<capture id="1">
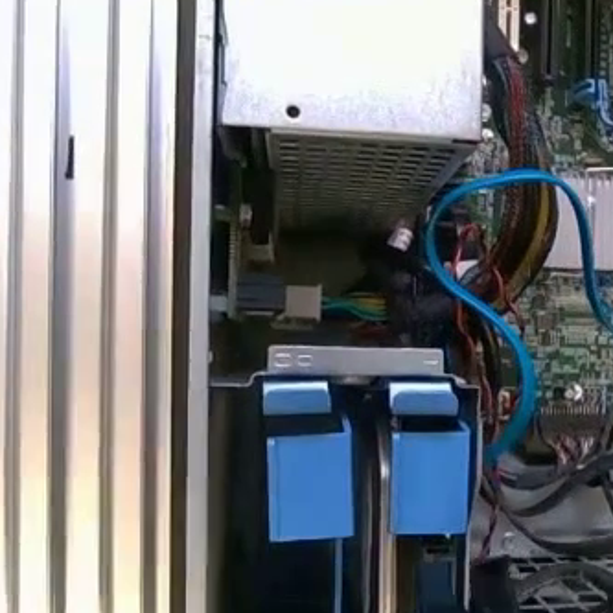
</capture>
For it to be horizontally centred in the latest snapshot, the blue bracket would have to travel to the left.
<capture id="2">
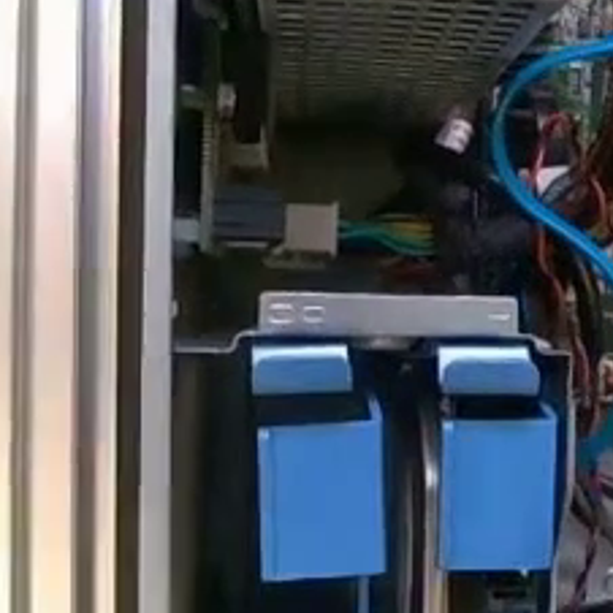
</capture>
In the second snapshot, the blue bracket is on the right.
